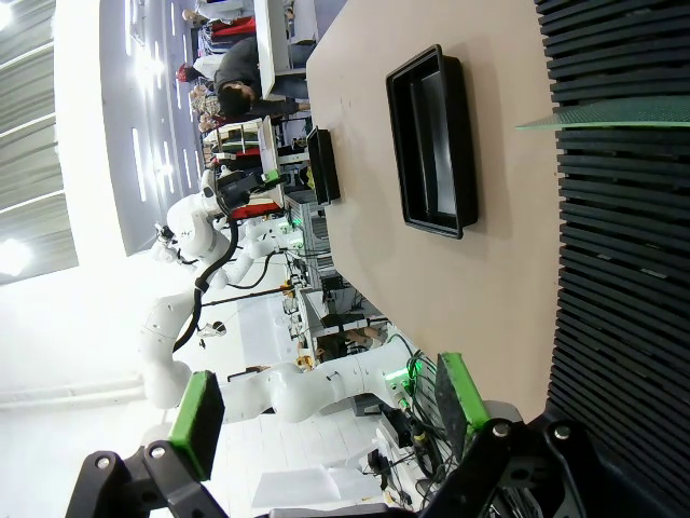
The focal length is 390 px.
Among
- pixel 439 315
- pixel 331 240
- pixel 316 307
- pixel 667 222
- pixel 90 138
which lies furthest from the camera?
pixel 90 138

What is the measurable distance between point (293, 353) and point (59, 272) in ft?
10.462

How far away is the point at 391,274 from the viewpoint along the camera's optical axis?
0.662 metres

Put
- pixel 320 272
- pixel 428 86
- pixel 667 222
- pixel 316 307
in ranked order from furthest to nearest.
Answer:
1. pixel 316 307
2. pixel 320 272
3. pixel 428 86
4. pixel 667 222

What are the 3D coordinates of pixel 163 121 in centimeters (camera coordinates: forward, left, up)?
(584.2, 312.7, 250.4)

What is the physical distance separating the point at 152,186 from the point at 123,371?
265.9 cm

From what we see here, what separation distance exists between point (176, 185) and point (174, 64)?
7.821ft

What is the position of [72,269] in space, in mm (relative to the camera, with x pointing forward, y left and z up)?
(3732, 3154, -10)

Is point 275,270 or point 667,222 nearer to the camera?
point 667,222

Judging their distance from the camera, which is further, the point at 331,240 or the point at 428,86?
the point at 331,240

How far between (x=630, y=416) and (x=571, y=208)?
0.143 metres

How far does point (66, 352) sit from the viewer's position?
3.840 metres

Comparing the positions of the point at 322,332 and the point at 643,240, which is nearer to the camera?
the point at 643,240

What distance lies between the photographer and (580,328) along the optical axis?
23.5 centimetres

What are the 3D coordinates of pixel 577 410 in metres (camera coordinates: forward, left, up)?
(0.243, -0.172, -0.106)

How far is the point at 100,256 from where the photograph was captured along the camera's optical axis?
3.824m

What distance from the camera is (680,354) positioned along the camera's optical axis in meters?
0.153

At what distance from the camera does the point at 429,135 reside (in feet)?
1.430

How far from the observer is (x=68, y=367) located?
3.871 metres

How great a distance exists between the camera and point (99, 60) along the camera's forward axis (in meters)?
3.380

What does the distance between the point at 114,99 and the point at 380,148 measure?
4.784 meters

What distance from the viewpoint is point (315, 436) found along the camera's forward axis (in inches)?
140.13

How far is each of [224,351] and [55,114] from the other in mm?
3415
